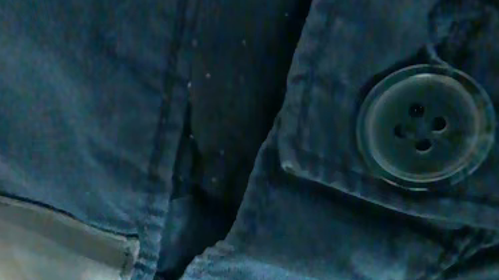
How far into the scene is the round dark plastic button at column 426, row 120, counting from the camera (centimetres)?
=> Roughly 6.5 cm
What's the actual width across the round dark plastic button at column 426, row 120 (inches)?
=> Roughly 0.8 in
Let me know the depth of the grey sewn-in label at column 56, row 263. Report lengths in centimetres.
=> Roughly 8.4 cm
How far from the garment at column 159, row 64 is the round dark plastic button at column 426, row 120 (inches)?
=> Roughly 1.6 in
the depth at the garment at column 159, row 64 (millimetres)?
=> Roughly 68 mm
